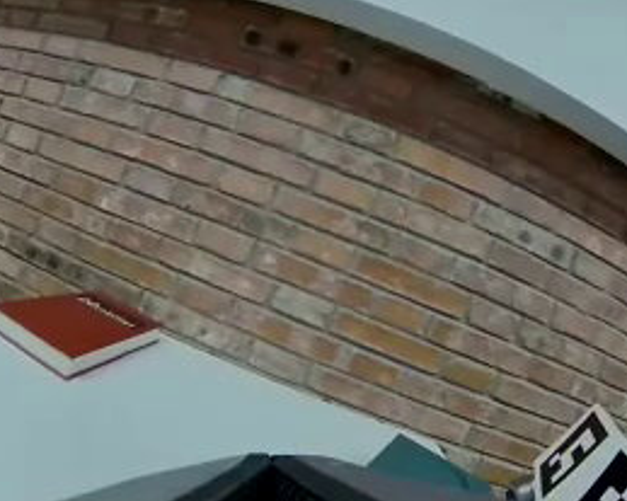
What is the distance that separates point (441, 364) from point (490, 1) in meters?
0.660

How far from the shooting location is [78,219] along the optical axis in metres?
0.673

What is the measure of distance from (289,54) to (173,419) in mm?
678

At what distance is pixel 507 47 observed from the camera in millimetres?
550

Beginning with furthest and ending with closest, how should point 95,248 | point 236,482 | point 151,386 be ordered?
point 95,248 > point 151,386 > point 236,482

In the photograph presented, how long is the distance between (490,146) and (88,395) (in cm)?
79.5

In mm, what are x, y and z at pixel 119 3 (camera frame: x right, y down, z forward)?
(-417, -574, 680)

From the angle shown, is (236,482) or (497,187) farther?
(497,187)

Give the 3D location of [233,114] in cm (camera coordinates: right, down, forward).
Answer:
(-15.0, -26.7, 68.2)

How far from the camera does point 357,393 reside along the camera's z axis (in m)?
0.679

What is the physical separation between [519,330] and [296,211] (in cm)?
50.0

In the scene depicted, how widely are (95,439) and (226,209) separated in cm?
46.6

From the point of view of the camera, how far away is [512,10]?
0.550 meters

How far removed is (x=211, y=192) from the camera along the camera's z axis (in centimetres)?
67.9

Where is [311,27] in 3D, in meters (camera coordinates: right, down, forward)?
(0.005, -0.448, 0.685)

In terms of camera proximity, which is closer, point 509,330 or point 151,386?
point 151,386

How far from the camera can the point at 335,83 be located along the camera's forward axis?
0.686 m

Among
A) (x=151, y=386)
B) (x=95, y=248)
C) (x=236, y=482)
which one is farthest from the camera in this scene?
(x=95, y=248)

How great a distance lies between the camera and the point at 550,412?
0.686 m

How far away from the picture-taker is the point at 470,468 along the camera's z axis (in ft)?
2.239

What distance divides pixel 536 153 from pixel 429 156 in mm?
229

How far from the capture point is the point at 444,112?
0.688m

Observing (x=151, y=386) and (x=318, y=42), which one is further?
(x=318, y=42)
